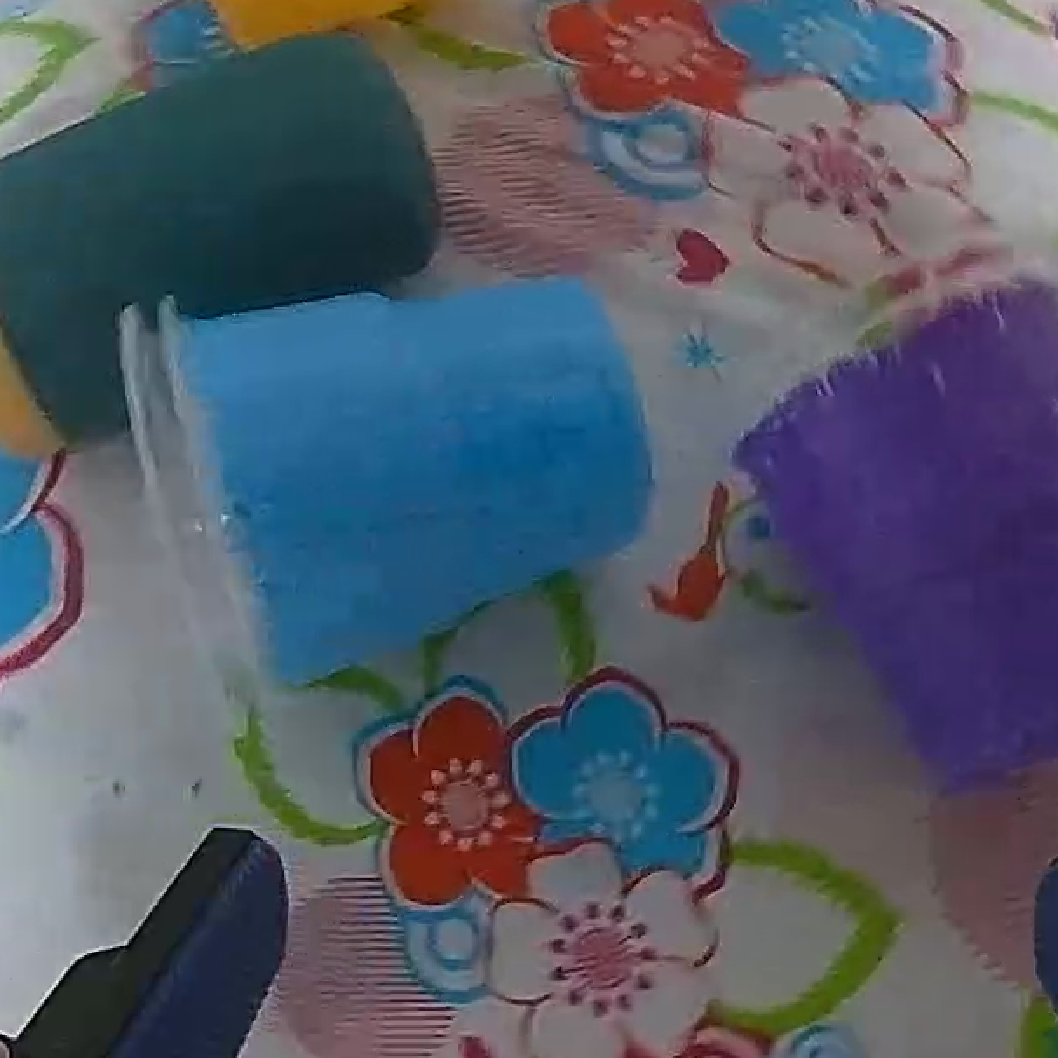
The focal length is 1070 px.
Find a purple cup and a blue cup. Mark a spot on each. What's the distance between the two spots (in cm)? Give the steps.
Purple cup: at (947, 480), depth ≈ 15.9 cm
Blue cup: at (365, 473), depth ≈ 15.7 cm
Difference in the image plane ≈ 8.8 cm
Depth difference = 15.9 - 15.7 = 0.2 cm
Distance = √(difference in the image plane² + depth difference²) = √(8.8² + 0.2²) = 8.8 cm
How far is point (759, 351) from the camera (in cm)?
23.8
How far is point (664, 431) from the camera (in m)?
0.229
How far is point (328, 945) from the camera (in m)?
0.183
